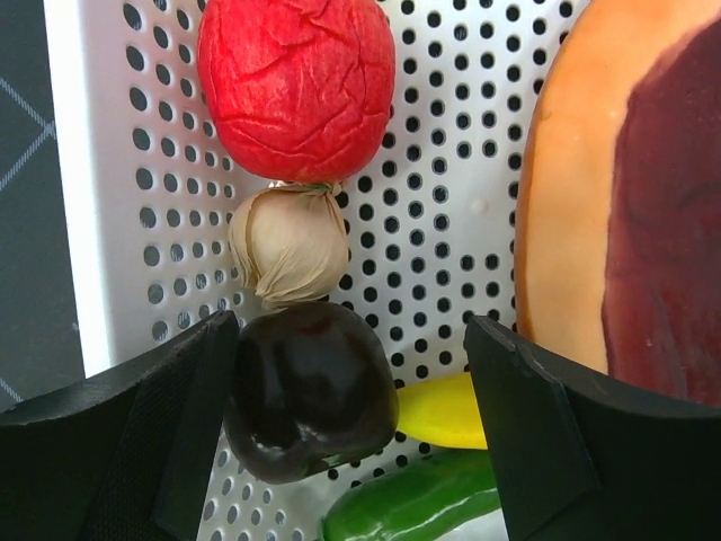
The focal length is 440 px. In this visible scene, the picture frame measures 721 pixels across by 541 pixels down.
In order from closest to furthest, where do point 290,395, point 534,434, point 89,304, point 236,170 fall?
1. point 534,434
2. point 89,304
3. point 290,395
4. point 236,170

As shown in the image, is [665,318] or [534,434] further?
[665,318]

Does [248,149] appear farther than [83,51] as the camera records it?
Yes

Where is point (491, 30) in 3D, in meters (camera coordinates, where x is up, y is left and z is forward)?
(0.099, -0.053, 0.179)

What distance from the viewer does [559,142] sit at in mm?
148

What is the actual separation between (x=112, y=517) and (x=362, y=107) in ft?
0.398

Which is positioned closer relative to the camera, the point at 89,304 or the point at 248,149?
the point at 89,304

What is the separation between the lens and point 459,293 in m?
0.188

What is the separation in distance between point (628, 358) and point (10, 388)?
0.269 meters

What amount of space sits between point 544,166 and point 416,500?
0.134 meters

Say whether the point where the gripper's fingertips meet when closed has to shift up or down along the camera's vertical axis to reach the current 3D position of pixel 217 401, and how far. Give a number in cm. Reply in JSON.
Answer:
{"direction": "down", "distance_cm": 2.0}

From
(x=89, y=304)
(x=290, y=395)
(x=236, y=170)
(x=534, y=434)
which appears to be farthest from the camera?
(x=236, y=170)

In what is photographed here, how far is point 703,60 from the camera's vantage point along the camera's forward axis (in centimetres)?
14.4

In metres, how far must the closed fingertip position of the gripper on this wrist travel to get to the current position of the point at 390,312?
0.044

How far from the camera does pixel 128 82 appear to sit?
0.412ft

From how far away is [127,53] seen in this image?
12.6 centimetres

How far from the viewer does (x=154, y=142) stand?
135 mm

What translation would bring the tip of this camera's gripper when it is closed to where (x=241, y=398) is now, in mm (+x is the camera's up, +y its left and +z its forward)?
(-23, 36, -6)

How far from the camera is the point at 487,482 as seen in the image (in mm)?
172

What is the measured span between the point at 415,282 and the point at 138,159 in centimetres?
11.3

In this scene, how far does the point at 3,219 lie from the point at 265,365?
0.163 m

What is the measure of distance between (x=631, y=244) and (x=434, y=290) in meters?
0.076

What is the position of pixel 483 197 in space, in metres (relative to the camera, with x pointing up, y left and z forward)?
(0.031, -0.051, 0.184)

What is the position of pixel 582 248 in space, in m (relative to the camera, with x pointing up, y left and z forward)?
(0.008, -0.070, 0.140)

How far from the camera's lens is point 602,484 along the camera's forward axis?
0.229 ft

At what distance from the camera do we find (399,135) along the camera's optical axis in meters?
0.183

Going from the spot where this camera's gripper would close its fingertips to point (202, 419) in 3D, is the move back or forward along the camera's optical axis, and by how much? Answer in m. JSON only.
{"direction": "back", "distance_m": 0.032}
